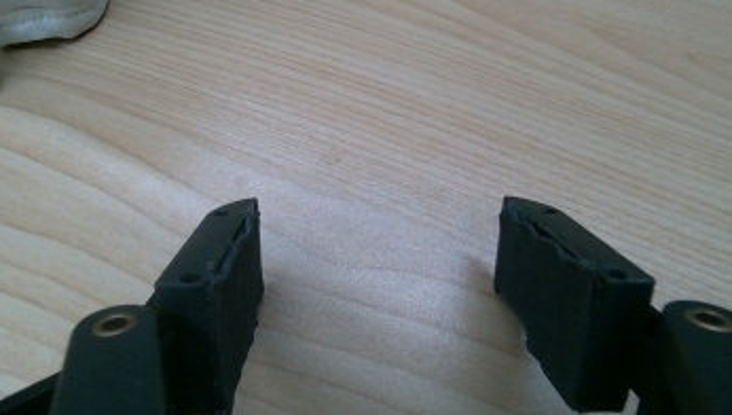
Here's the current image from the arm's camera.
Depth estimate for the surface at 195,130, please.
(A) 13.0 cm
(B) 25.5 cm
A
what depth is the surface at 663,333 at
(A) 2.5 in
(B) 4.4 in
A
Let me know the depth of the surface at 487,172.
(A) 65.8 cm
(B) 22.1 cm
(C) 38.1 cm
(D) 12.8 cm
D
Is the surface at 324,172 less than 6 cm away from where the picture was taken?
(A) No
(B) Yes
A
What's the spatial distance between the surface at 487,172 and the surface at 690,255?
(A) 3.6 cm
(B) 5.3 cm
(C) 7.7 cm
B
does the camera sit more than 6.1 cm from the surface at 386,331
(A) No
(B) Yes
B
